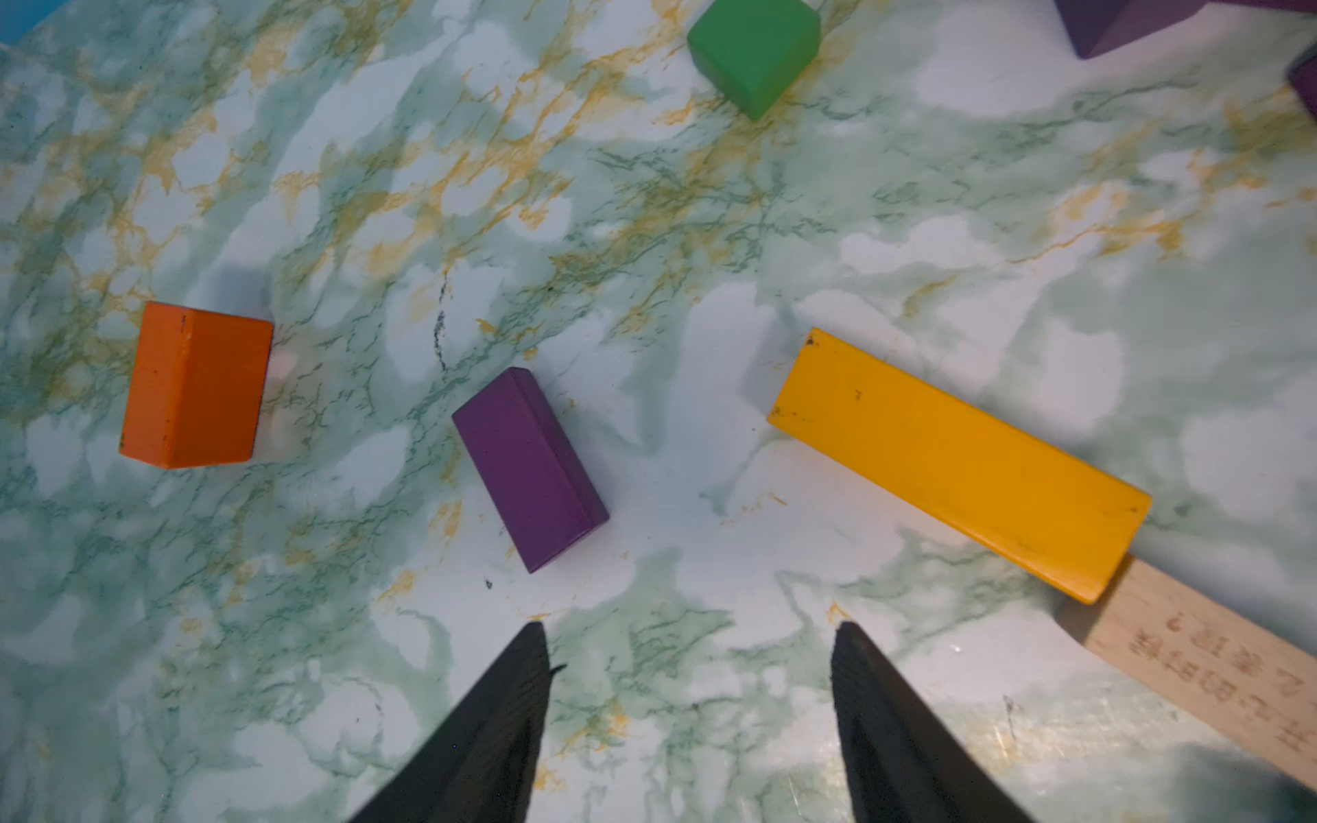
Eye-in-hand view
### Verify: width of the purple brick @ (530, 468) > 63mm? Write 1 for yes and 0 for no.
0

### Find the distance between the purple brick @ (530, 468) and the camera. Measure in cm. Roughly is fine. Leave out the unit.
15

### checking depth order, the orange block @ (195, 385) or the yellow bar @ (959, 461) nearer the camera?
yellow bar

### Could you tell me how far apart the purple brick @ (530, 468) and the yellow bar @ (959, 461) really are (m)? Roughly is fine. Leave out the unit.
0.13

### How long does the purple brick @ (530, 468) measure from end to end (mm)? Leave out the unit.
59

